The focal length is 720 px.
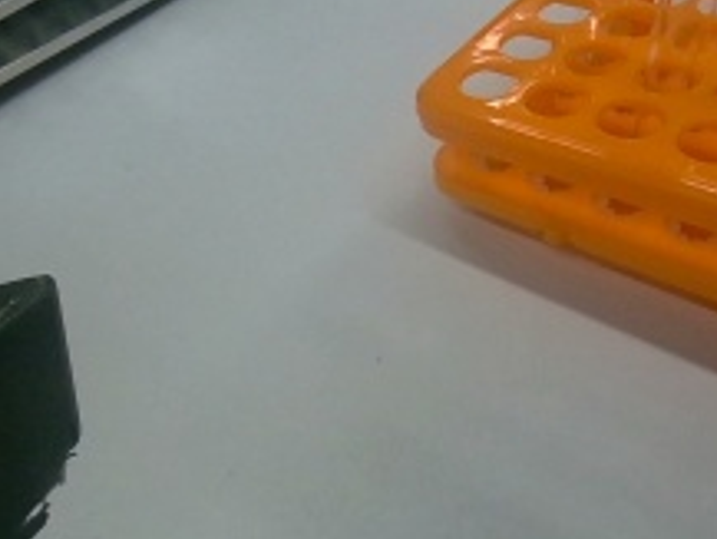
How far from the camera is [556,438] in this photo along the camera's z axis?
18.2cm

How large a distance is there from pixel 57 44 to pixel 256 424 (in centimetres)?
26.2

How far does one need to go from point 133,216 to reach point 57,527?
0.126 metres

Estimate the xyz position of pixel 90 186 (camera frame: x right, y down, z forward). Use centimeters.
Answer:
(-11.0, -3.4, 30.0)

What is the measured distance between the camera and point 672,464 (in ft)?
0.563

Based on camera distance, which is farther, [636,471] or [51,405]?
[636,471]

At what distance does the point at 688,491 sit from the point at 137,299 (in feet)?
0.590

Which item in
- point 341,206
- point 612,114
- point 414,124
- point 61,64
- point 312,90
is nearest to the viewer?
point 612,114

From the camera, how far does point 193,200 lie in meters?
0.281

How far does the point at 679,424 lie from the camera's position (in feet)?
0.585

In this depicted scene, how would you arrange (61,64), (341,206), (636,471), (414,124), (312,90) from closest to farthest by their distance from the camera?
(636,471), (341,206), (414,124), (312,90), (61,64)

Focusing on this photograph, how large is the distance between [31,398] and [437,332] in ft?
0.489

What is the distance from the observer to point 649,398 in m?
0.185

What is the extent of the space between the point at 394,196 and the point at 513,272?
2.25 inches

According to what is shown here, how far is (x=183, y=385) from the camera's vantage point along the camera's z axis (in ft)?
0.714

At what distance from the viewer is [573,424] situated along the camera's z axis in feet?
0.603

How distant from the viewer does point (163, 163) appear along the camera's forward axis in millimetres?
301

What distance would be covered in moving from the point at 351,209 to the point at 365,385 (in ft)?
0.253

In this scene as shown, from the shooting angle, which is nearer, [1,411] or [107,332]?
[1,411]

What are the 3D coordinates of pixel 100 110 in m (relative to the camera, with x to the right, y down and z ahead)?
(-0.120, -0.074, 0.341)

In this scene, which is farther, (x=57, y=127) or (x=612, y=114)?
(x=57, y=127)

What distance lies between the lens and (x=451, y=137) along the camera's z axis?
220 millimetres

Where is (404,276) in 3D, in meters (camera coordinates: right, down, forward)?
(0.015, 0.002, 0.232)
